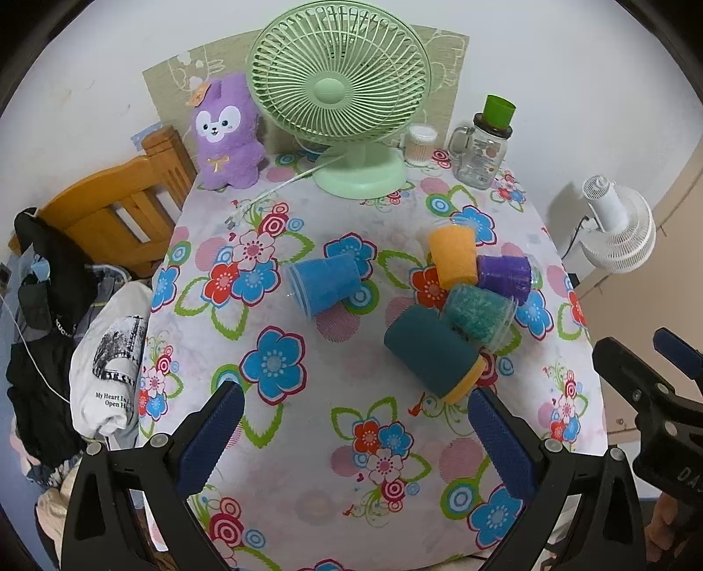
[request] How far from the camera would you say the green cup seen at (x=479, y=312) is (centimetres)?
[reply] Approximately 28.2 cm.
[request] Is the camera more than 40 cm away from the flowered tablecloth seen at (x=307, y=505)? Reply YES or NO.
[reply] NO
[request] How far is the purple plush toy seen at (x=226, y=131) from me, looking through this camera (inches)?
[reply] The camera is 13.7 in from the purple plush toy seen at (x=226, y=131).
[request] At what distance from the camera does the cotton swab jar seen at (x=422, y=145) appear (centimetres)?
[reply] Roughly 42.7 cm.
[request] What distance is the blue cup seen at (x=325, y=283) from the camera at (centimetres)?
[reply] It's about 29.5 cm away.
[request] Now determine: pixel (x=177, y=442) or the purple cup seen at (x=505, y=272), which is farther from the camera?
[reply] The farther one is the purple cup seen at (x=505, y=272).
